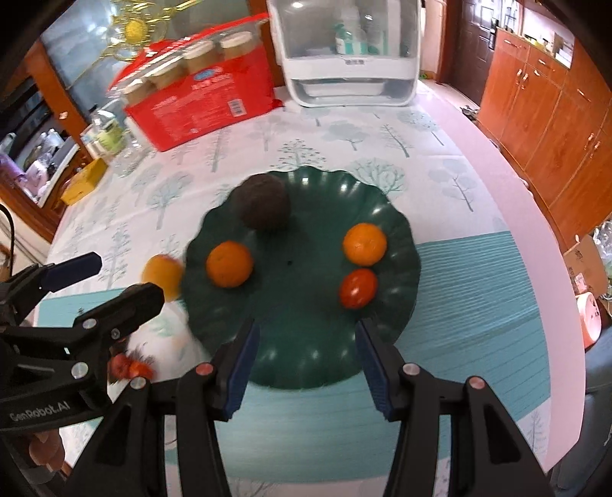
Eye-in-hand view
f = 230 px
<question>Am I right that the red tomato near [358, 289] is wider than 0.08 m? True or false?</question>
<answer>false</answer>
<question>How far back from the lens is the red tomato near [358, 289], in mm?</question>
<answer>The depth is 191 mm.</answer>
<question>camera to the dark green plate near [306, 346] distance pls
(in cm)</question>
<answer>Around 19.8 cm.</answer>
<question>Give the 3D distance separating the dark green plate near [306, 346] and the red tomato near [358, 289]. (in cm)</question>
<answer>It's about 6.7 cm.</answer>
